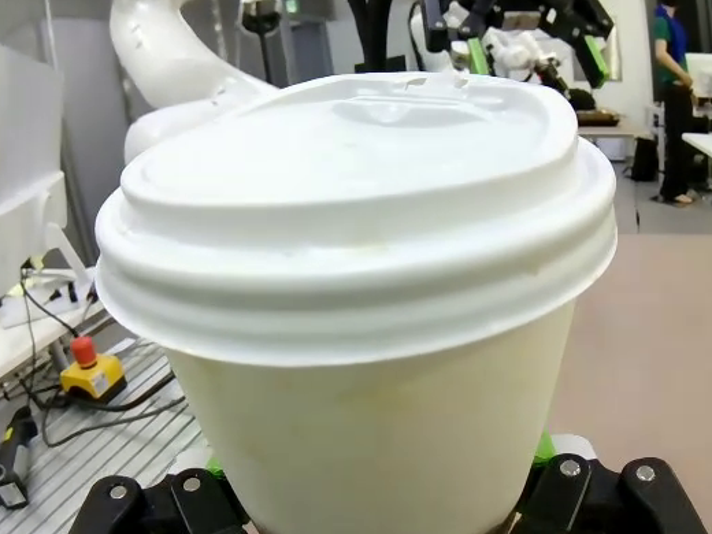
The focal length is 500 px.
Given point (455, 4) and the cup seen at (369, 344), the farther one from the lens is point (455, 4).
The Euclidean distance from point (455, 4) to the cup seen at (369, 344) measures 0.365 metres.
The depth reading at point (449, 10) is 0.342 metres.
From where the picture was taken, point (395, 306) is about 0.054 metres away.
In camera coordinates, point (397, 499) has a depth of 0.073 metres.
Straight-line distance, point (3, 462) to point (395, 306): 0.708 metres.
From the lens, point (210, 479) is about 0.098 metres away.
